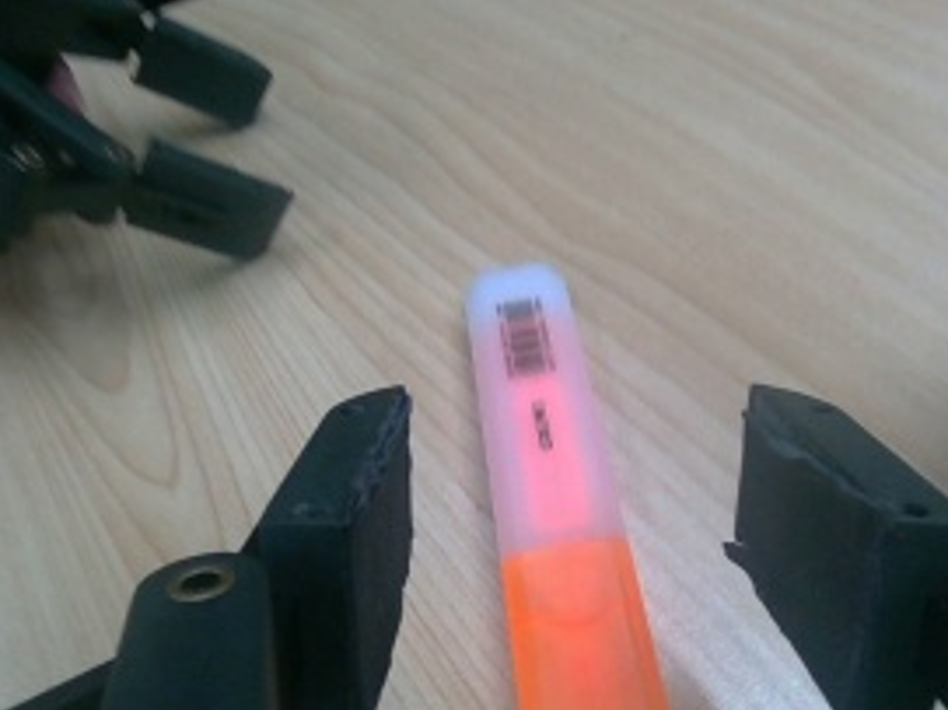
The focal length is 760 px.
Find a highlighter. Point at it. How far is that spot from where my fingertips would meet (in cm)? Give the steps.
Where the fingertips would meet: at (572, 460), depth ≈ 11.2 cm
Highlighter: at (554, 508), depth ≈ 14.3 cm
Ahead = object depth − fingertip depth = 14.3 − 11.2 = 3.1 cm
Right of the fingertips ≈ -0.1 cm
Down from the fingertips ≈ 1.2 cm
Distance = √(ahead² + right² + down²) = √(3.1² + (-0.1)² + 1.2²) = 3.3 cm
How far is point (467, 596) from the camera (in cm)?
15.0
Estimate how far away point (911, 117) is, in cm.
23.0
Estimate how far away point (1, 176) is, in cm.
16.9
